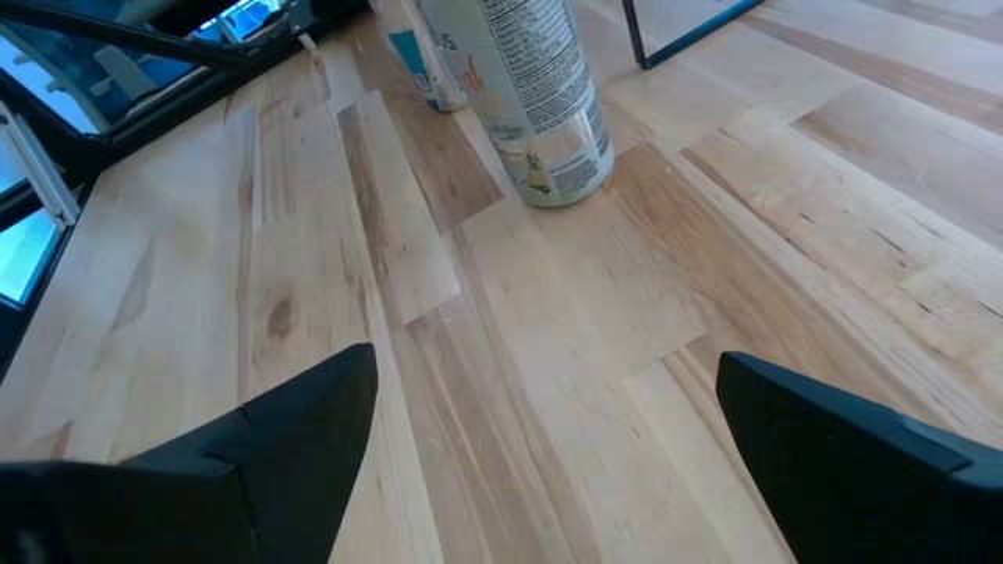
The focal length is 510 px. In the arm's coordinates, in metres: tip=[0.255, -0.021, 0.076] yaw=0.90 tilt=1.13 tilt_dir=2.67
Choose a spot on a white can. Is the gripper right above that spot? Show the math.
White can: at (510, 44)
Going straight down, the gripper lands at: (643, 499)
Offset right in the image ≈ -0.007 m
Offset up in the image ≈ 0.145 m
Image right, in the arm's axes = (cos(yaw), sin(yaw)) = (cos(0.90), sin(0.90)) = (0.622, 0.783)
Image up, in the arm's axes = (-sin(yaw), cos(yaw)) = (-0.783, 0.622)
Move = offset right × image right + offset up × image up = -0.007 × (0.622, 0.783) + 0.145 × (-0.783, 0.622) = (-0.118, 0.085) m
Target = tip + move = (0.255, -0.021) + (-0.118, 0.085) = (0.137, 0.064) m
Length of the move = √((-0.118)² + 0.085²) = 0.145 m
Lined up (within 0.02 m)? 0.145 ≥ 0.02, so no
